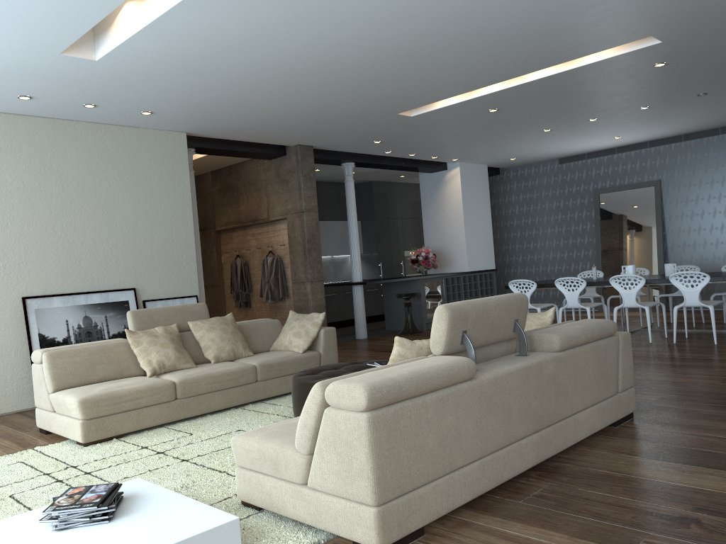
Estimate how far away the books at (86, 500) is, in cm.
273.4
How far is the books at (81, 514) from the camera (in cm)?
273.4
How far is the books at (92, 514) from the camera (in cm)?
273.9
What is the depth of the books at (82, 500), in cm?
273.8
